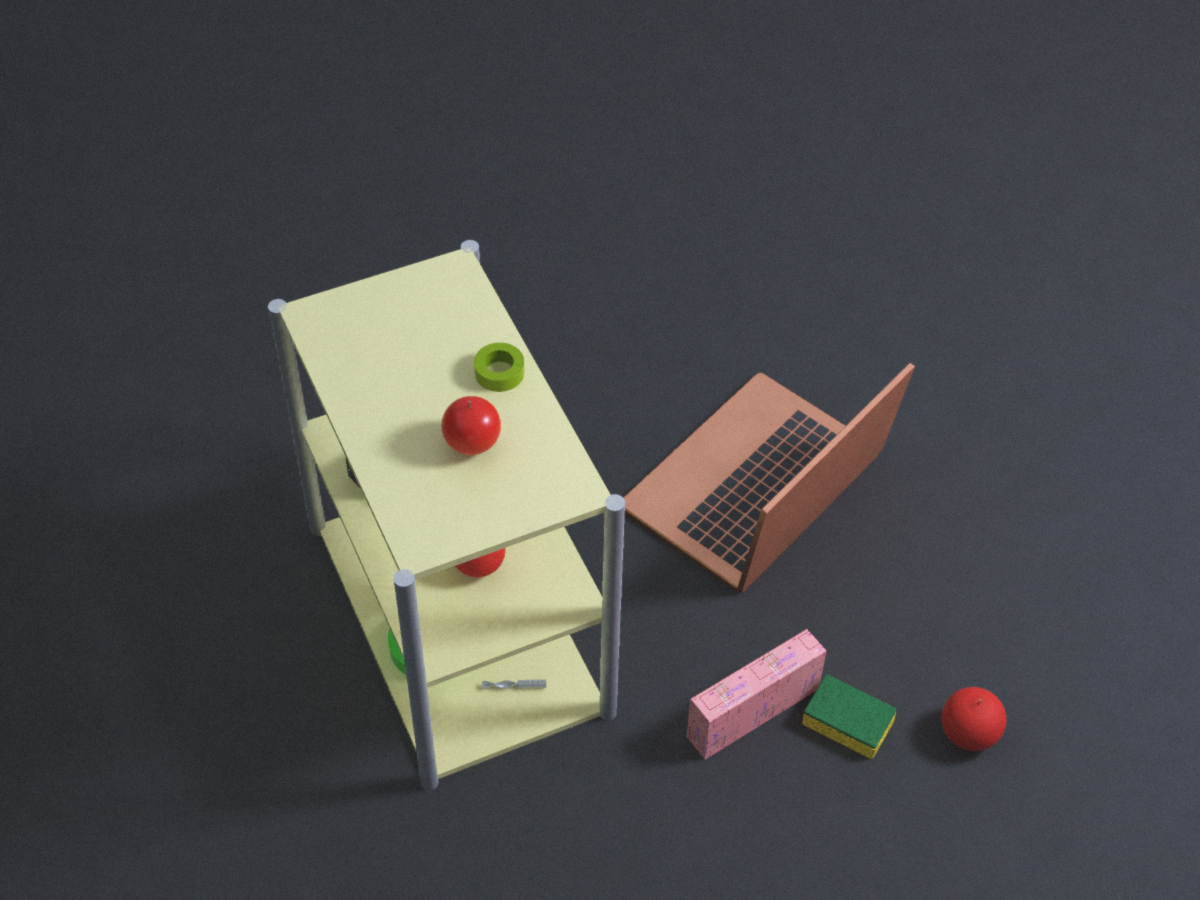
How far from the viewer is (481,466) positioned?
1.92 metres

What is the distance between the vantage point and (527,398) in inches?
77.98

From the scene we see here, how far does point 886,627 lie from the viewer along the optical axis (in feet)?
7.59

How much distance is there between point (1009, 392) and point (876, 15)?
2.709ft

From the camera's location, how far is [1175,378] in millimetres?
2578

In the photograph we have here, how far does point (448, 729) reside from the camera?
7.233 ft

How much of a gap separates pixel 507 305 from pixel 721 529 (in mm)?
497

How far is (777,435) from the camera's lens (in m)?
2.49

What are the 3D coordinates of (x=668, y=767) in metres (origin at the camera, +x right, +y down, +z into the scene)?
(0.082, 0.378, 2.189)

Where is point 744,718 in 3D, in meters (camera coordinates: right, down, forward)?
(0.171, 0.319, 2.180)

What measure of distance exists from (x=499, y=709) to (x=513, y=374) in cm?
46.6

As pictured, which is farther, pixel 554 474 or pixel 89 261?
pixel 89 261

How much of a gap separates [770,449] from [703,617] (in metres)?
0.28

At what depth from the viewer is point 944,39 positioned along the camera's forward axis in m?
3.03

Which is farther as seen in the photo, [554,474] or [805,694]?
[805,694]

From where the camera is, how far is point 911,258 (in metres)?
2.71

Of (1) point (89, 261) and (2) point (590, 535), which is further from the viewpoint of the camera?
(1) point (89, 261)

